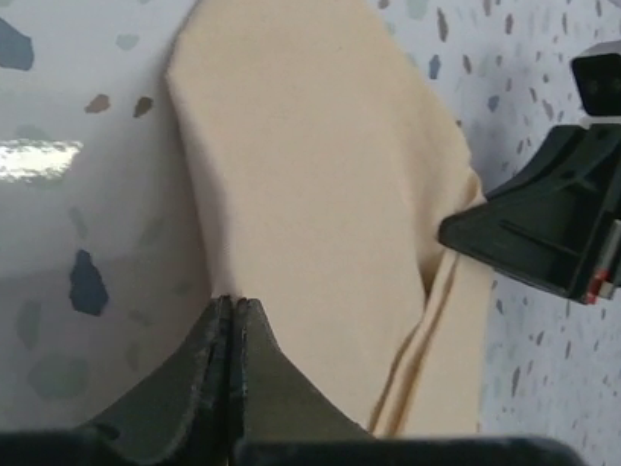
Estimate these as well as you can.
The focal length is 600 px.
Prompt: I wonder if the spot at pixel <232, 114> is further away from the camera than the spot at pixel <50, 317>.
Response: yep

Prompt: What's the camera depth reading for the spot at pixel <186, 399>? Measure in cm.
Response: about 8.4 centimeters

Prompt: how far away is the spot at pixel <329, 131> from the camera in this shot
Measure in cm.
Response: about 26.0 centimeters

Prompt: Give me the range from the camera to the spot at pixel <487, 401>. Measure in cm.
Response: about 44.4 centimeters

